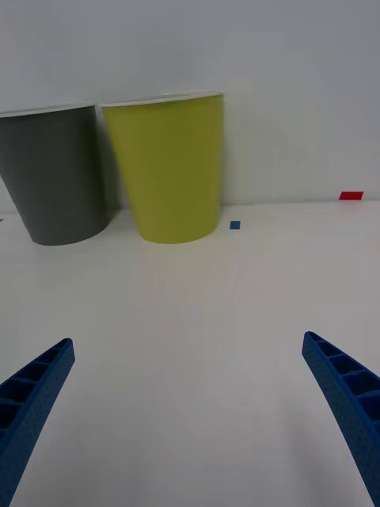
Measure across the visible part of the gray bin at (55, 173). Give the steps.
Real size ≈ 23.4 cm
Edge pixels: (43, 109), (60, 244)
Size in the image = √((60 − 43)² + (244 − 109)²) = 136 px
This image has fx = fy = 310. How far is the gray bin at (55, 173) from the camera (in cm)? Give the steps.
Distance = focal length × real size ÷ size in the image = 310 × 23.4 ÷ 136 = 53.3 cm
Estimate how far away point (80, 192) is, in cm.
54.8
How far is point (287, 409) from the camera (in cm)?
26.2
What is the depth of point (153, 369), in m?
0.31
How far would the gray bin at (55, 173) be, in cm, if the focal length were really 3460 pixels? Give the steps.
Distance = focal length × real size ÷ size in the image = 3460 × 23.4 ÷ 136 = 595.3 cm
